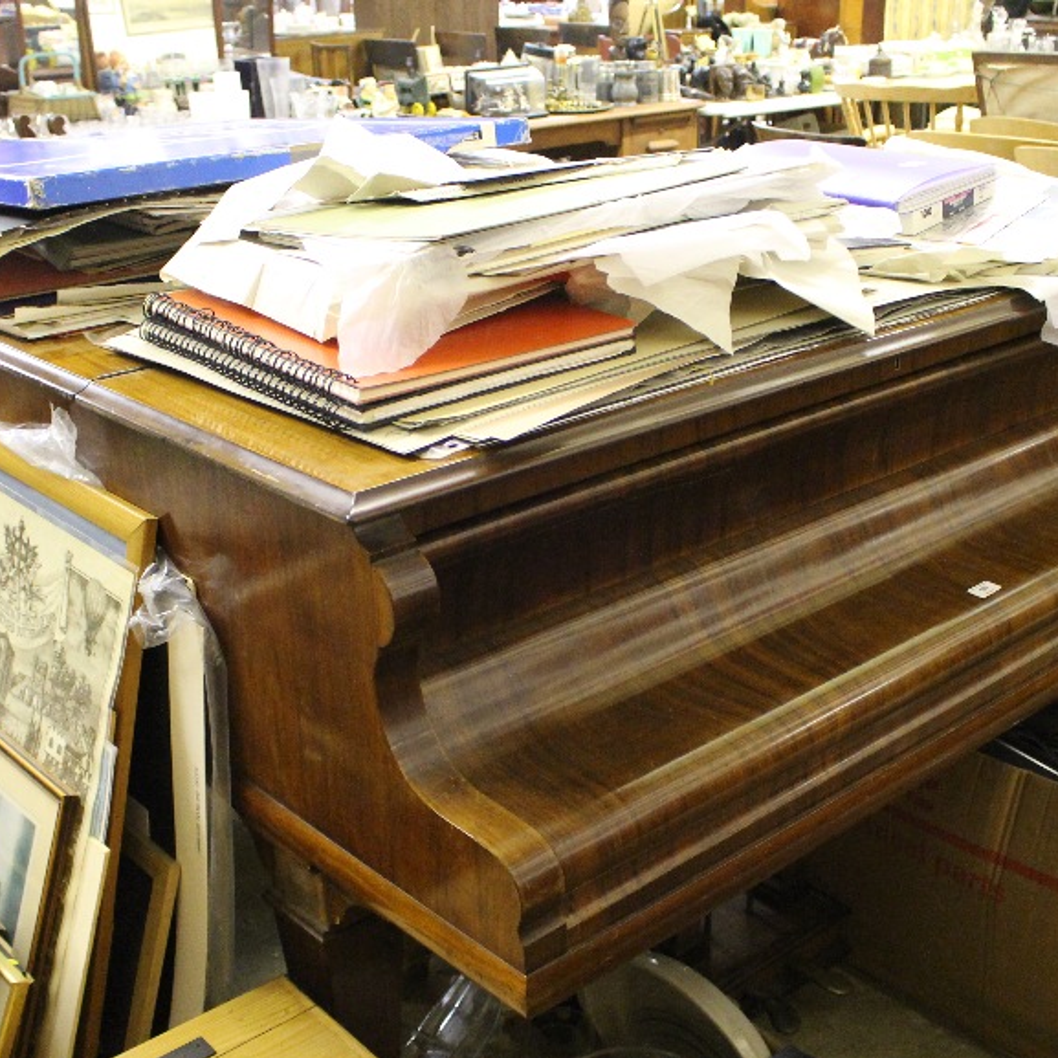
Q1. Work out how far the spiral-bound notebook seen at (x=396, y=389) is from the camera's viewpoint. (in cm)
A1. 167 centimeters.

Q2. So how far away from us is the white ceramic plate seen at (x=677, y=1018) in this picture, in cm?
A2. 224 centimeters.

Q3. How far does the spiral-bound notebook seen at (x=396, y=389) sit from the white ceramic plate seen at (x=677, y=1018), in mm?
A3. 905 millimeters.

